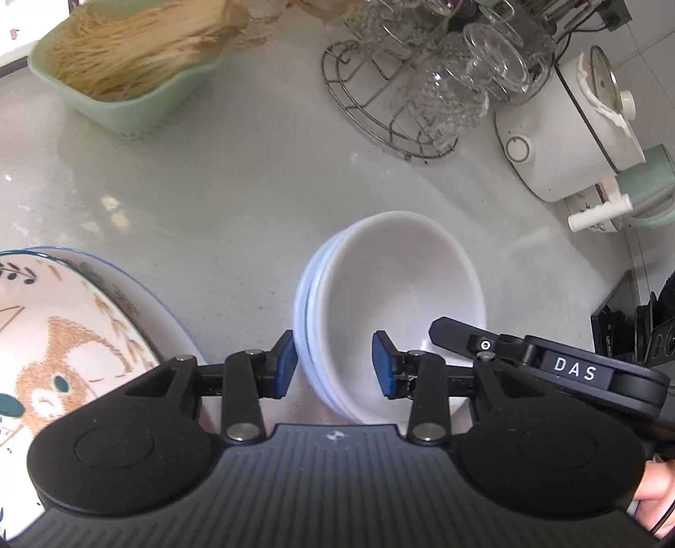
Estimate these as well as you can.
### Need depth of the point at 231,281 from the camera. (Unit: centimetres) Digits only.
18.5

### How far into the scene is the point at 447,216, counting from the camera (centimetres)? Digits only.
27.9

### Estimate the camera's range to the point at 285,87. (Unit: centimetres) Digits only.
23.9

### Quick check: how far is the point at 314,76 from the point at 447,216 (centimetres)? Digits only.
18.1

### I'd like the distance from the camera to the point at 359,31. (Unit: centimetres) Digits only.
23.1

